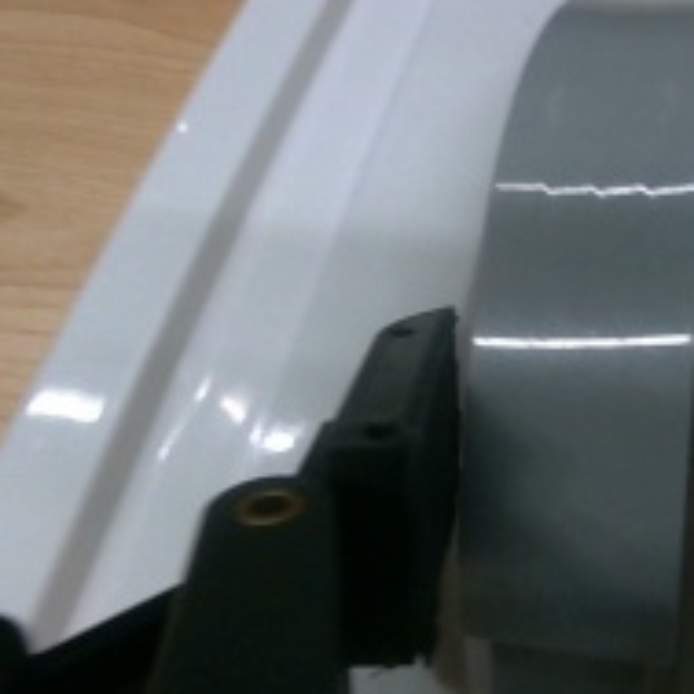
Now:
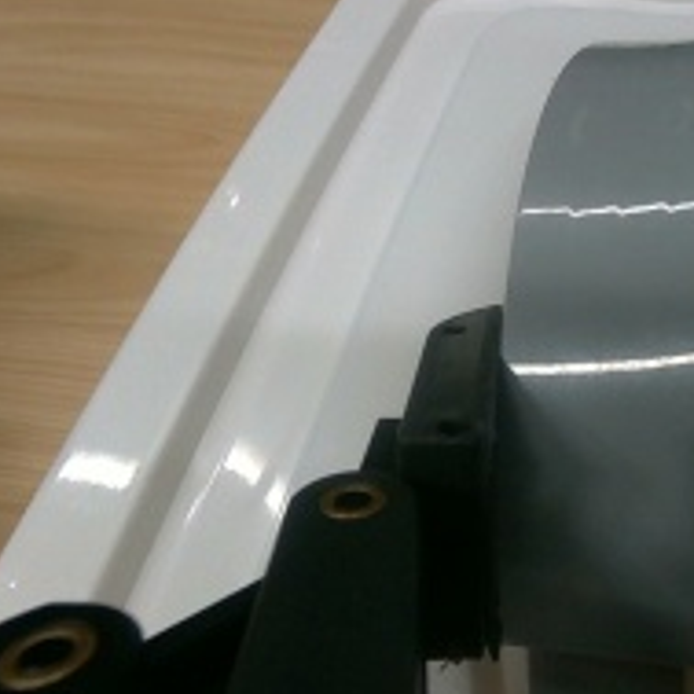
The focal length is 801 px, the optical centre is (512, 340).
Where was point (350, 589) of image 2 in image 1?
on the gripper
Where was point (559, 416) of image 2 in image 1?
moved
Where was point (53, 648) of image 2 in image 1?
on the gripper
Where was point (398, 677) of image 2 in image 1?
on the gripper
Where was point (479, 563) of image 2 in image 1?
on the gripper
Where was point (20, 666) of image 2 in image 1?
on the gripper
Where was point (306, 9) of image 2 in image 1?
out of view
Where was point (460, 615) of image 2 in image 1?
on the gripper
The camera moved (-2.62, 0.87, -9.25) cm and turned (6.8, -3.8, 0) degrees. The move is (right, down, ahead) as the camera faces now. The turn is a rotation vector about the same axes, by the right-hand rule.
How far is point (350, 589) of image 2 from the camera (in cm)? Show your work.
Same point in image 1: it moves with the camera, so can't triangulate
Depth by eye: about 6.0 cm
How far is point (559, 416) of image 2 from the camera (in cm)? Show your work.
Same point in image 1: it moved, so can't triangulate
Depth by eye: about 9.2 cm
